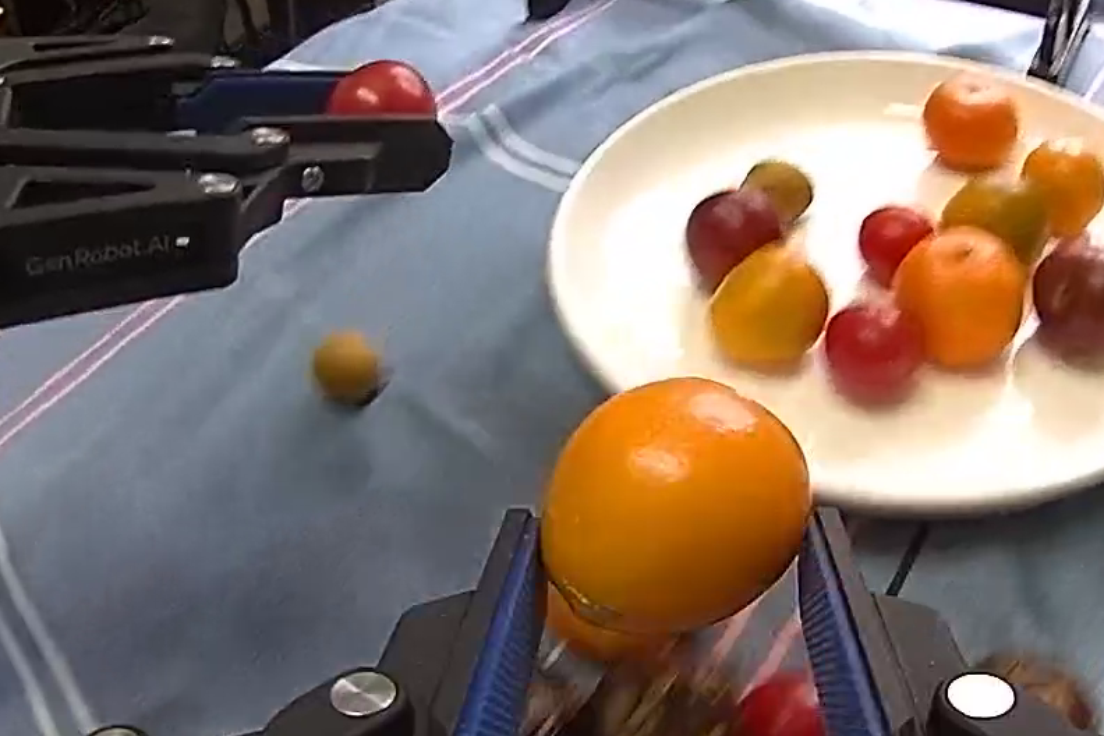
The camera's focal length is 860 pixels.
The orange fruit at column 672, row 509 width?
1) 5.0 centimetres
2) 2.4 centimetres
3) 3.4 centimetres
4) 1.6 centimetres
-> 3
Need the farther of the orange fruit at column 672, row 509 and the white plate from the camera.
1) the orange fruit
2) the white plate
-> 2
